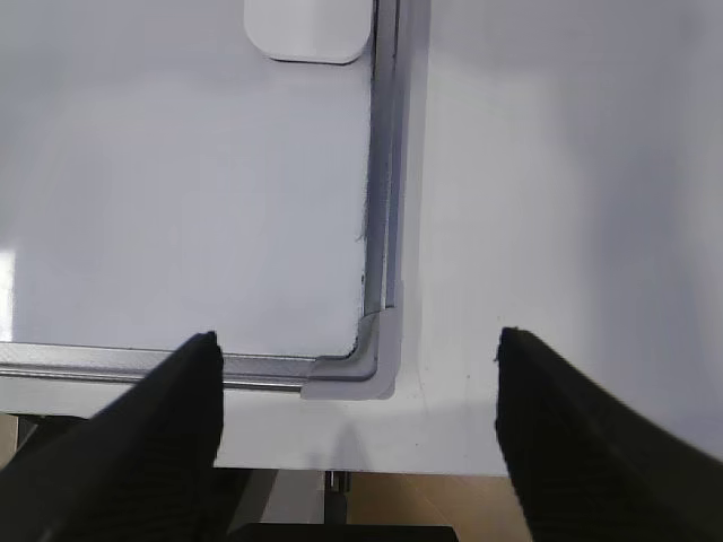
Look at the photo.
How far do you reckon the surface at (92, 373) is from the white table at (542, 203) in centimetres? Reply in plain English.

25.5 cm or so.

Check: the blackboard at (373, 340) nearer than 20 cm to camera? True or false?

false

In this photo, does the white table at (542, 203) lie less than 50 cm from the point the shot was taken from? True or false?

true

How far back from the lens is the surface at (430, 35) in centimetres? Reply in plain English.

Roughly 30.5 cm.

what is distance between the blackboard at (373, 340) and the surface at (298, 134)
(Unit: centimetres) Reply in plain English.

approx 11.6 cm

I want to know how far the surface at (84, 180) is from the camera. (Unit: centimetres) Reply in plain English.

29.9 cm.

